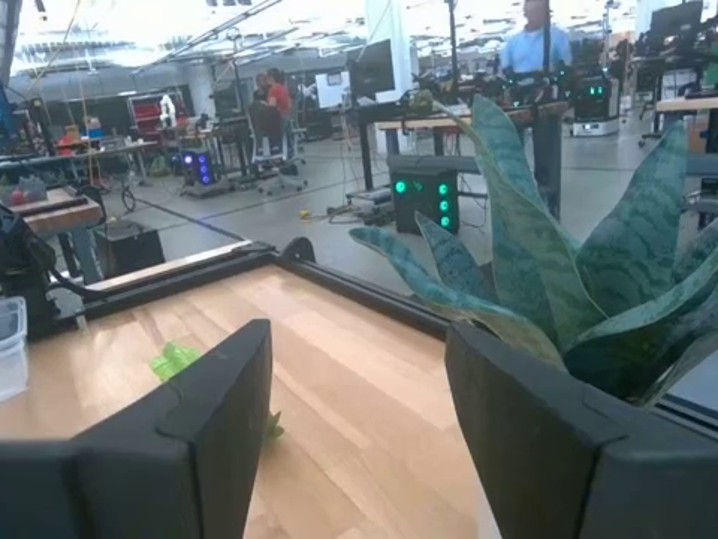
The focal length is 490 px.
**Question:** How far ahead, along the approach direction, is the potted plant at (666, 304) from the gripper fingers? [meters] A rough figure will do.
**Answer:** It's 0.05 m.

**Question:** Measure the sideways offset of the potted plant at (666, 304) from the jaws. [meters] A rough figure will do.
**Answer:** About 0.10 m to the right.

